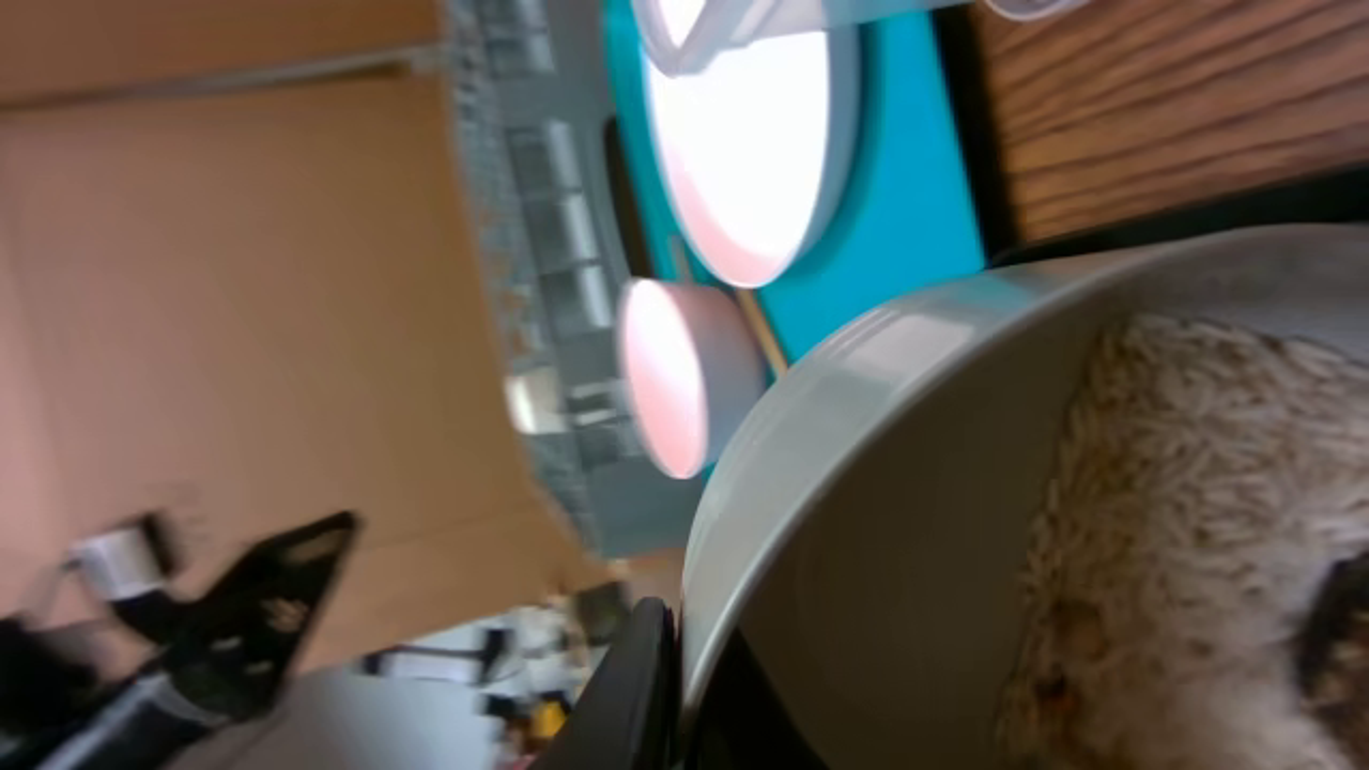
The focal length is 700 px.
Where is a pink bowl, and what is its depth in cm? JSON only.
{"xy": [691, 364], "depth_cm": 35.9}
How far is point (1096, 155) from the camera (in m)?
0.176
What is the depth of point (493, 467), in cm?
101.1
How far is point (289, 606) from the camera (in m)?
0.398
